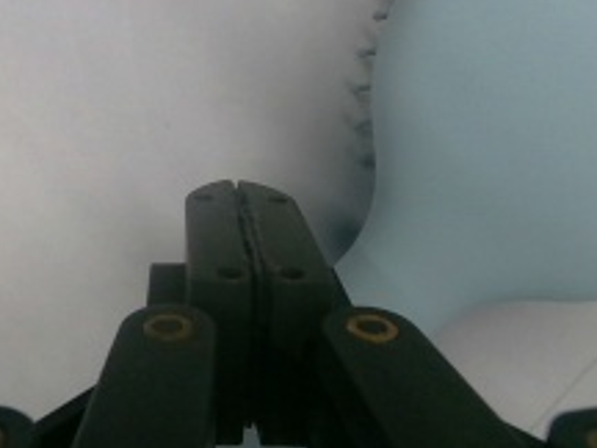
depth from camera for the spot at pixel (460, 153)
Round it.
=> 4 in
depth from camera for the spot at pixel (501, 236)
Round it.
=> 4 in
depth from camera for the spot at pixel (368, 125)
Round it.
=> 5 in
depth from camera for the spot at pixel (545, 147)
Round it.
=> 4 in
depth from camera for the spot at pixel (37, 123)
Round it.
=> 5 in
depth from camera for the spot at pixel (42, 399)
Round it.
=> 5 in
